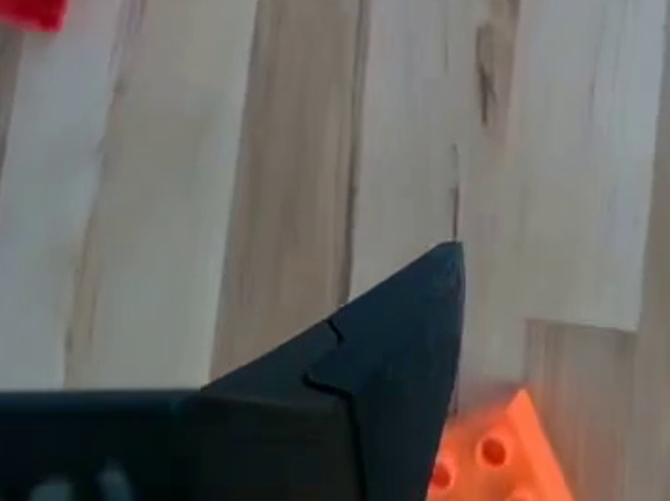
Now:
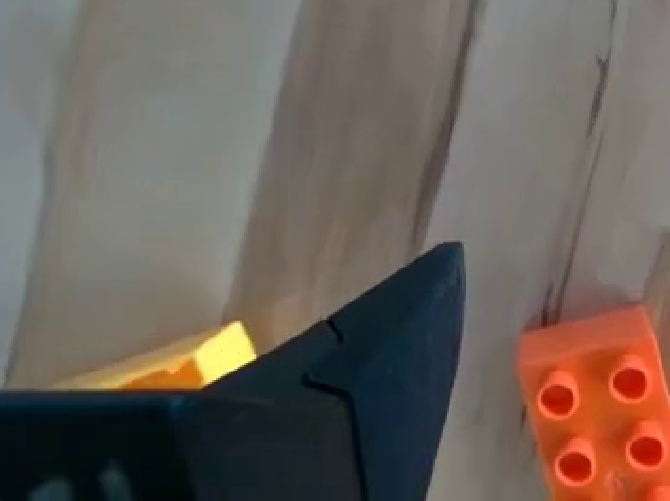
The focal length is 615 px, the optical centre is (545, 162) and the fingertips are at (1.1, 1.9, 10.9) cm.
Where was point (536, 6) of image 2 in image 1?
[398, 160]
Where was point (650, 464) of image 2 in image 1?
out of view
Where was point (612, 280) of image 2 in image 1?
[495, 372]
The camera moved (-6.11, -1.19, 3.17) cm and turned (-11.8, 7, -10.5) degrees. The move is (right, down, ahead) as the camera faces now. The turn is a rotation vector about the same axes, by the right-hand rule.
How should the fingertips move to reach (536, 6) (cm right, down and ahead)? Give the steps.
Same point in image 1: (398, 160)
Lens distortion: small
Corrected for the turn = (398, 160) rotated by (11.8, -7, 10.5) degrees = (326, -7)
Parallax in x = 326 − 536 = -210 px
Pixels from centre = 326 − 545 = -219 px
Depth = (focal length × move right − pixels from centre × move ahead) / parallax = (615 × (-6.11) − (-219) × 3.17) / (-210) = (-3757.65 − (-694.23)) / (-210) = -3063.42 / (-210) = 14.6 cm
Right of the camera = (x − centre x) × depth / focal length = (536 − 545) × 14.6 / 615 = -0.2 cm
Down from the camera = (y − centre y) × depth / focal length = (6 − 162) × 14.6 / 615 = -3.7 cm
Offset = (right, down, depth) − fingertips = (-0.2, -3.7, 14.6) − (1.1, 1.9, 10.9) = (-1.3, -5.6, 3.7) cm
Is that point where the fingertips would close? no
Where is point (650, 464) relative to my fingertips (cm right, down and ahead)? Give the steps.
Same point in image 1: out of view, so can't triangulate
Depth ≈ 12.6 cm
Right of the camera = (x − centre x) × depth / focal length = (650 − 545) × 12.6 / 615 = 2.2 cm
Down from the camera = (y − centre y) × depth / focal length = (464 − 162) × 12.6 / 615 = 6.2 cm
Offset = (right, down, depth) − fingertips = (2.2, 6.2, 12.6) − (1.1, 1.9, 10.9) = (1.1, 4.3, 1.7) cm
Is that point where the fingertips would close? no
